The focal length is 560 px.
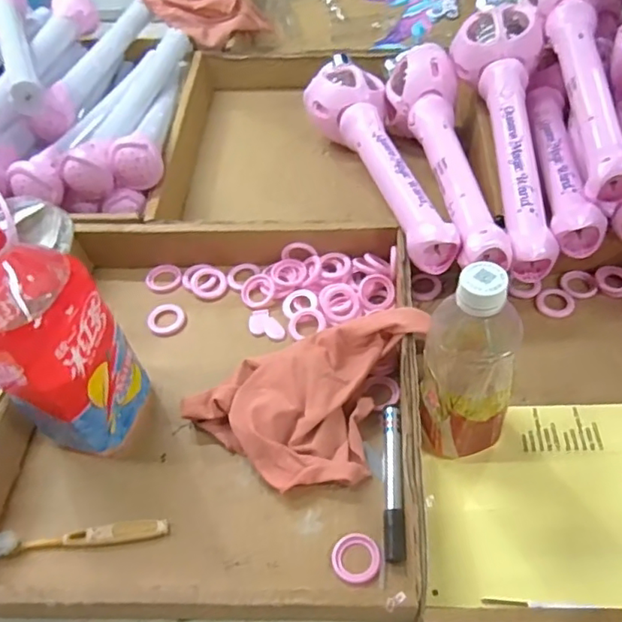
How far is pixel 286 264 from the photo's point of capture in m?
0.611

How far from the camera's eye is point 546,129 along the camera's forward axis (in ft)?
2.086

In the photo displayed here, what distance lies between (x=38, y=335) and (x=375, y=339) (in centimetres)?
26.6

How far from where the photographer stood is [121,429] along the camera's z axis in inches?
19.15

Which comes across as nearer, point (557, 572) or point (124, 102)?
point (557, 572)

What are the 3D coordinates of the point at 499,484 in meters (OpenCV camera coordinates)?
(0.154, 0.142, 0.437)

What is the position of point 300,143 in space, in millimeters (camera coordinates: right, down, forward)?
(-10, -209, 757)

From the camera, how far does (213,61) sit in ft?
2.737

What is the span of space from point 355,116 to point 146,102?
26.6cm

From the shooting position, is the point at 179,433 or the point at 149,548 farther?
the point at 179,433

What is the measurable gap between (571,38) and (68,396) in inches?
24.00

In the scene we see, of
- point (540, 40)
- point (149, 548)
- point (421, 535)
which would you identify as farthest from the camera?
point (540, 40)

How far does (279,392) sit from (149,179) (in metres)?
0.291

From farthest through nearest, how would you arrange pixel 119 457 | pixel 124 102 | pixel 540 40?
1. pixel 124 102
2. pixel 540 40
3. pixel 119 457

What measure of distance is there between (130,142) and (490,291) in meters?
0.443

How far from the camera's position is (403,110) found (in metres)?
0.694

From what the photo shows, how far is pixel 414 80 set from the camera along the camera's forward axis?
677mm

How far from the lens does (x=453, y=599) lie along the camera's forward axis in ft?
1.286

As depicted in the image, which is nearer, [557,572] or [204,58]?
[557,572]

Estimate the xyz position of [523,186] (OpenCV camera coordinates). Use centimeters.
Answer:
(20.8, -11.9, 55.3)

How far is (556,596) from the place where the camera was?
39.1cm

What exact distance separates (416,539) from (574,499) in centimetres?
14.4

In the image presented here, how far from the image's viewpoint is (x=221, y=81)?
0.843m
